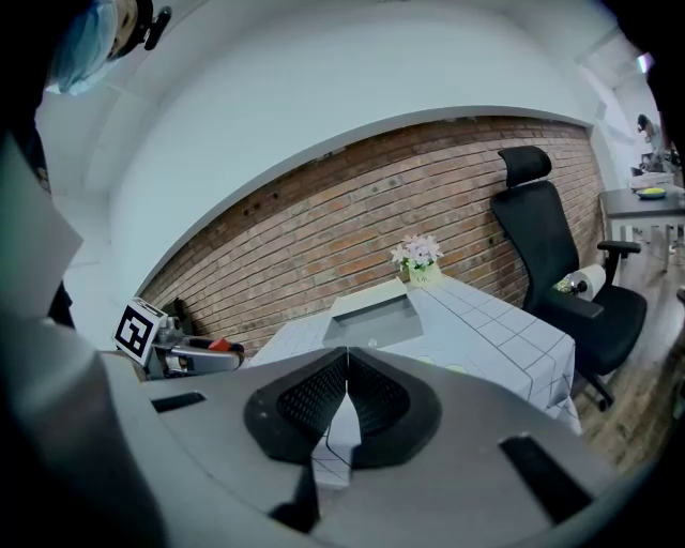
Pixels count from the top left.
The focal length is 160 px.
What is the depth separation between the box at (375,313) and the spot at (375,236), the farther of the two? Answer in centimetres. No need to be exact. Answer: 22
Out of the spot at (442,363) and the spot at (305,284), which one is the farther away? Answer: spot at (305,284)
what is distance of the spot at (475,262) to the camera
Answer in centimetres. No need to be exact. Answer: 65
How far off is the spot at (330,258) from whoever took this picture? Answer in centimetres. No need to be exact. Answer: 74
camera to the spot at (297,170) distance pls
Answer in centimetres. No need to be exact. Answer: 69
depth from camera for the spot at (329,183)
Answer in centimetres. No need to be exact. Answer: 68
